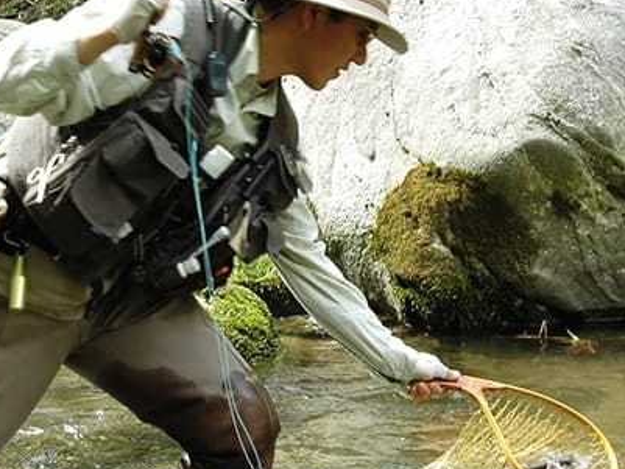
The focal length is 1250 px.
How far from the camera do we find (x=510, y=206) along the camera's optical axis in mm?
6430

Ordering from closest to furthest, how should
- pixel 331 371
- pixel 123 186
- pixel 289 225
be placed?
pixel 123 186 < pixel 289 225 < pixel 331 371

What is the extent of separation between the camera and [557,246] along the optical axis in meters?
6.48

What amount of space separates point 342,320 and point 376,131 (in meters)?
3.51

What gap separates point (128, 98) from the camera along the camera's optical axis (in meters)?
2.96

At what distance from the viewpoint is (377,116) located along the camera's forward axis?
7062mm

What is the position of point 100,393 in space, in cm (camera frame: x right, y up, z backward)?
(-95, -72, -564)

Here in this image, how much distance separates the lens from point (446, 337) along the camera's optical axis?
21.5 ft

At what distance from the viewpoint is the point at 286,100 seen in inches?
129

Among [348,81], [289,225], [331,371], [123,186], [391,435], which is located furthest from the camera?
[348,81]

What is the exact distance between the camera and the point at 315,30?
3.09 metres

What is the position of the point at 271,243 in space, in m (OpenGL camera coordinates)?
(-0.11, -0.02, -3.35)

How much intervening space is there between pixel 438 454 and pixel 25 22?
36.6ft

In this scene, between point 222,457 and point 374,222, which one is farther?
point 374,222

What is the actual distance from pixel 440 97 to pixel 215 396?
3.51 m

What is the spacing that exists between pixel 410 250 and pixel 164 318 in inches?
125

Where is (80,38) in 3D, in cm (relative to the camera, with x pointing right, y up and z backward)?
(-50, 42, -266)

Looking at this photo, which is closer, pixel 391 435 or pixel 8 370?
pixel 8 370

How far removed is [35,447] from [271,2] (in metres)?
2.37

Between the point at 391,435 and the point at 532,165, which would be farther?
the point at 532,165

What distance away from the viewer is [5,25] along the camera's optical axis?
41.2ft

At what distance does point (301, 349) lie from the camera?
6.49 meters

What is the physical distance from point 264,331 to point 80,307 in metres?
3.08
